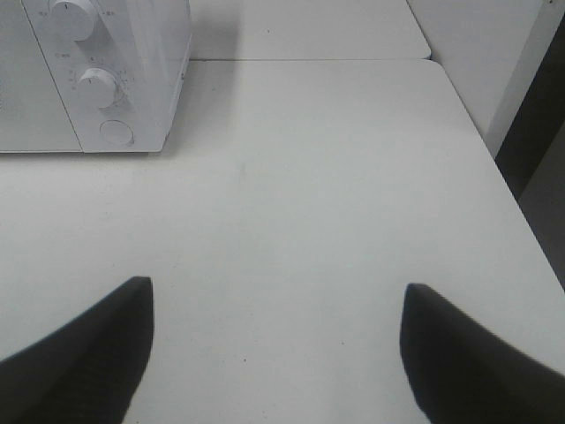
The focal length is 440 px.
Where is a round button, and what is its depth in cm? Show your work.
Pixel: (75, 17)
Endpoints: (53, 20), (96, 20)
Size in pixels = 96 − 53 = 43 px
Real size ≈ 3.4 cm
Depth = focal length × real size / size in pixels = 440 × 3.4 / 43 = 34.8 cm
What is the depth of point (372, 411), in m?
0.311
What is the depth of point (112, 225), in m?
0.432
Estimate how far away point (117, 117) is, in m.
0.450
